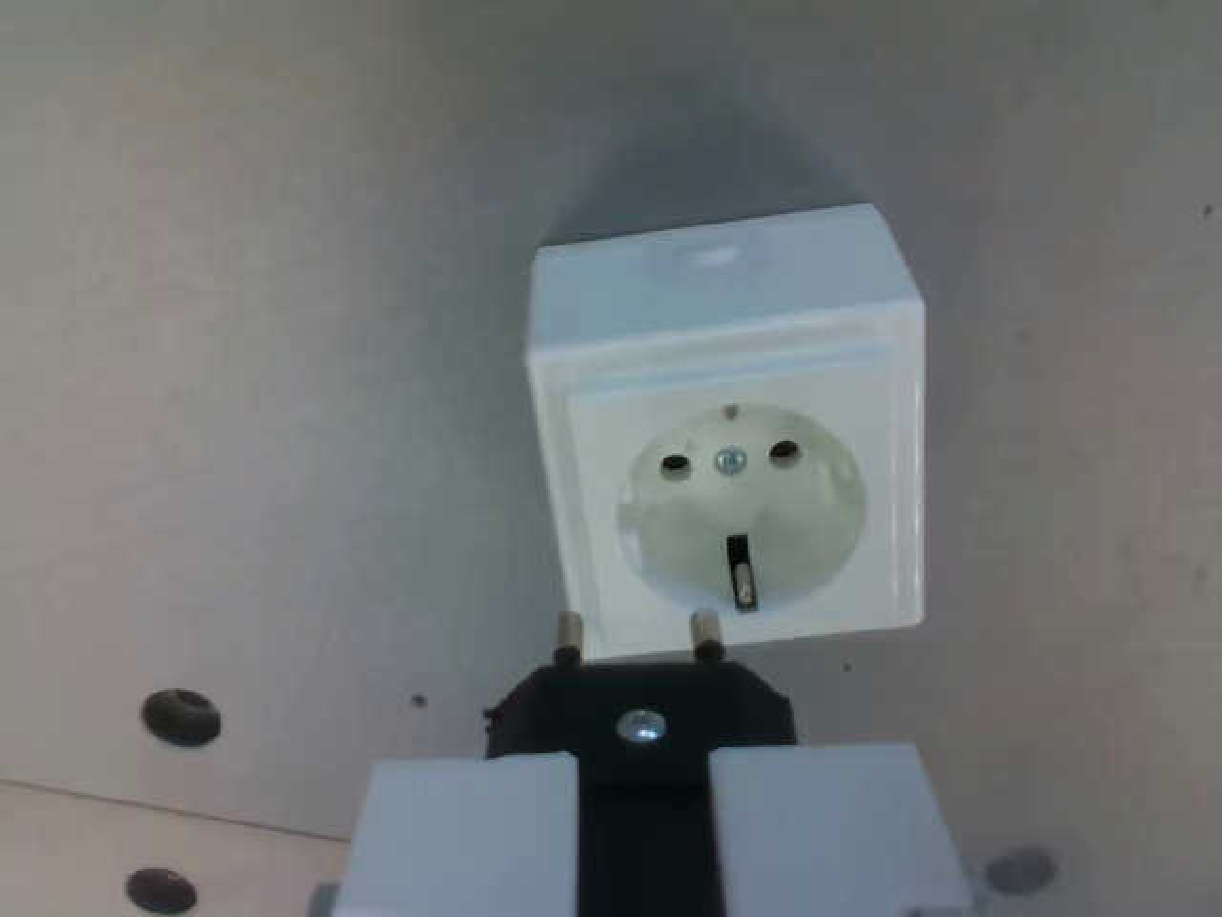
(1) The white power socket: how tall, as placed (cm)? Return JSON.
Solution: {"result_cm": 5.0}
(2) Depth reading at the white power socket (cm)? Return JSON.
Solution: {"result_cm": 18.4}
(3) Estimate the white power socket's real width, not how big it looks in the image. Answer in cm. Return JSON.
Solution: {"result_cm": 6.0}
